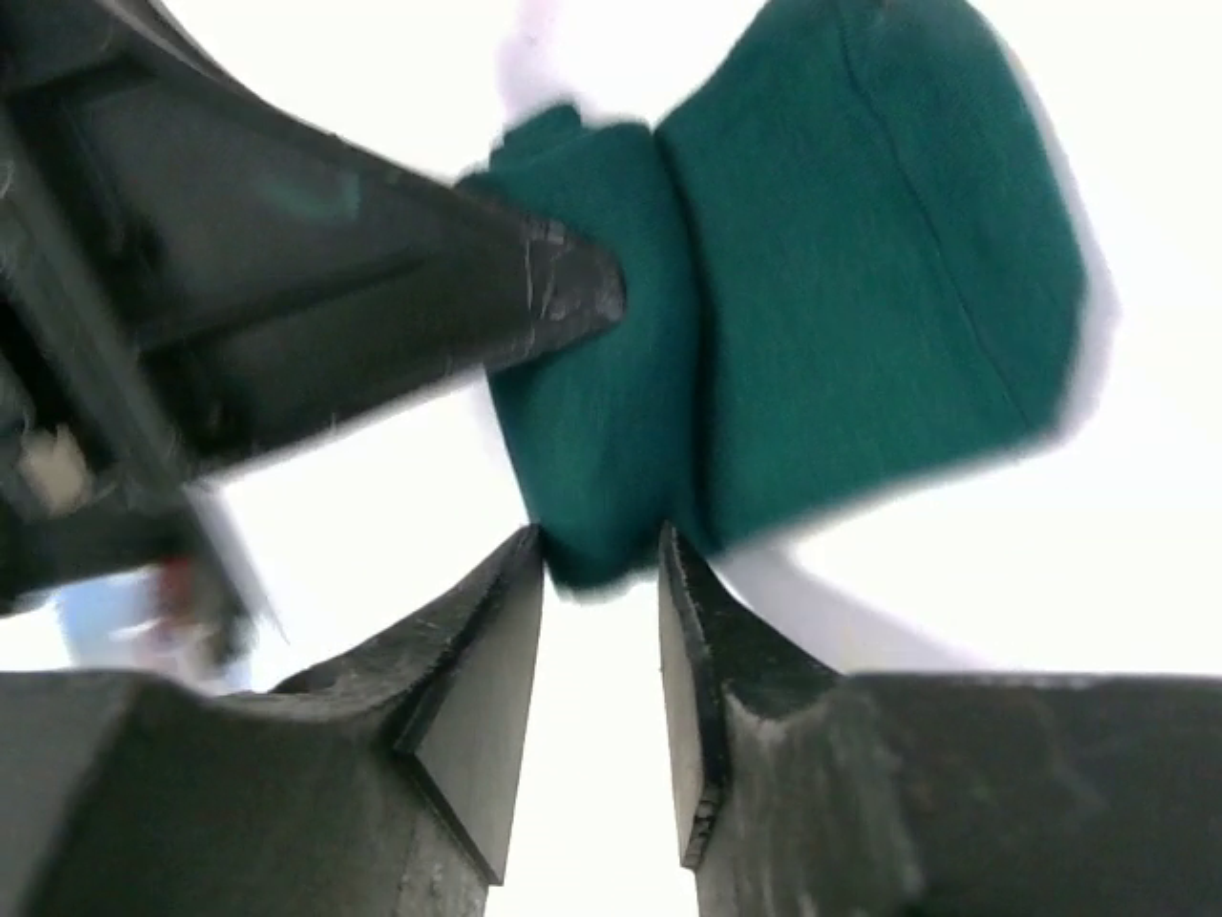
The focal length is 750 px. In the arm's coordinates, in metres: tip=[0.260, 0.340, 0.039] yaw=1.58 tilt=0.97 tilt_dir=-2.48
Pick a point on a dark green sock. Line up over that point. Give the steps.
Dark green sock: at (867, 333)
Spot straight below the gripper: (599, 547)
Offset right in the image ≈ 0.045 m
Offset up in the image ≈ 0.042 m
Image right, in the arm's axes = (cos(yaw), sin(yaw)) = (cos(1.58), sin(1.58)) = (-0.009, 1.000)
Image up, in the arm's axes = (-sin(yaw), cos(yaw)) = (-1.000, -0.009)
Move = offset right * image right + offset up * image up = 0.045 * (-0.009, 1.000) + 0.042 * (-1.000, -0.009) = (-0.042, 0.045) m
Target = tip + move = (0.260, 0.340) + (-0.042, 0.045) = (0.218, 0.385) m
Length of the move = sqrt((-0.042)^2 + 0.045^2) = 0.062 m
Lined up to begin with (within 0.02 m)? 0.062 >= 0.02, so no
